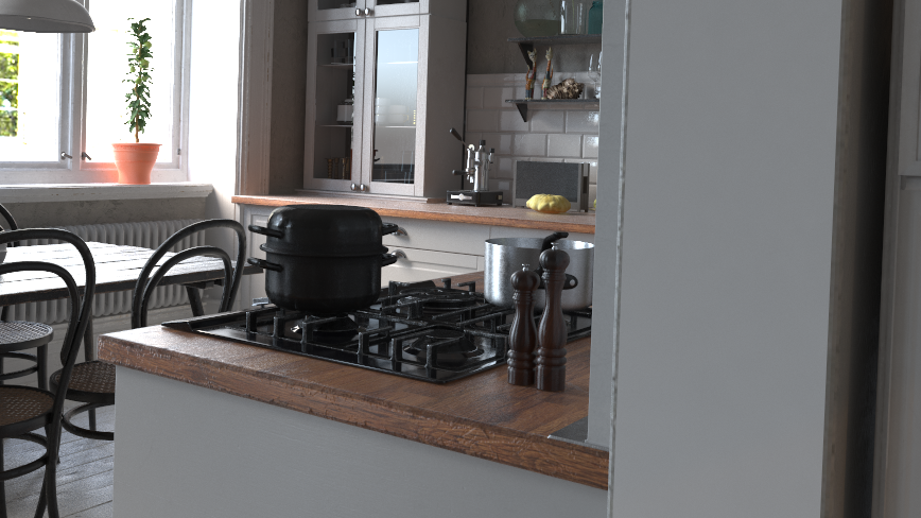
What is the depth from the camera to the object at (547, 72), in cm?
456.3
